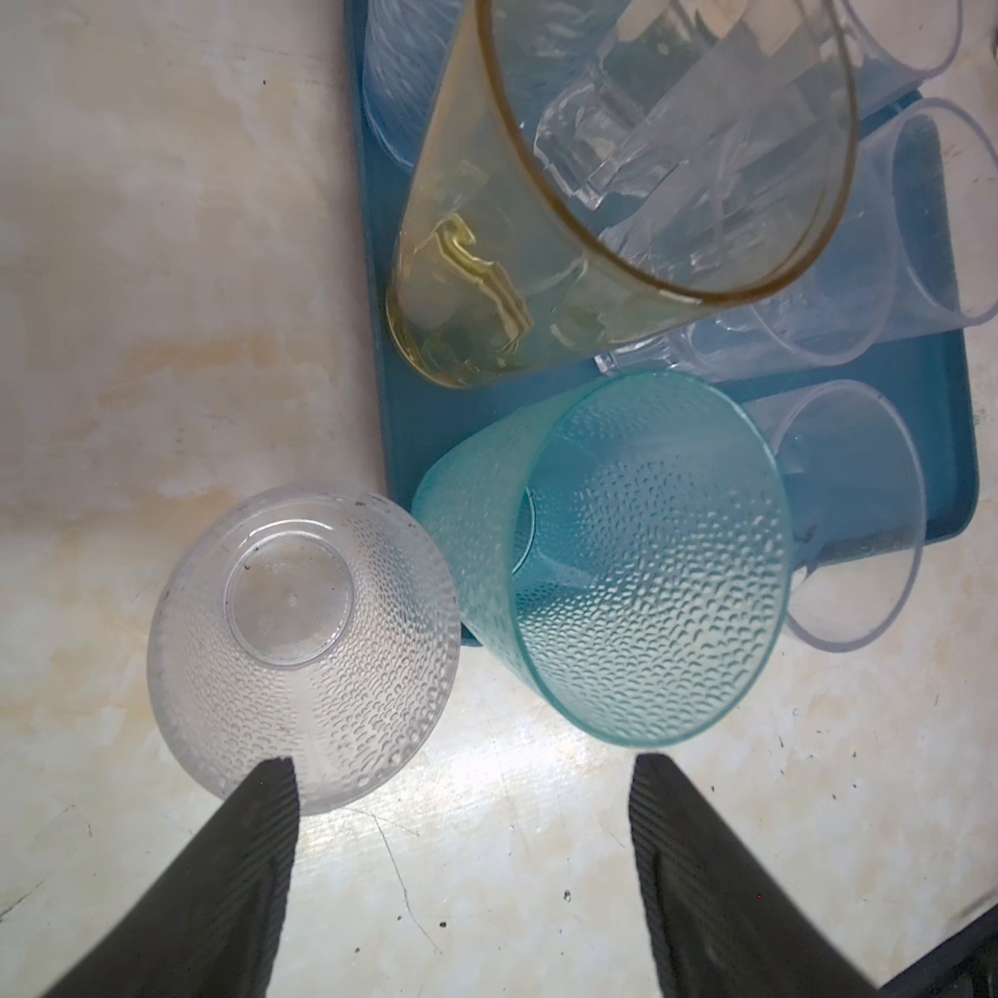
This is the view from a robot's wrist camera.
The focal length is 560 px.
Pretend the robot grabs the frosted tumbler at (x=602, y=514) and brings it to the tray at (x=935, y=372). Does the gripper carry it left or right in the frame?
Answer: right
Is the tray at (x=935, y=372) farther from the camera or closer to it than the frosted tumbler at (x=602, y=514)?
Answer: farther
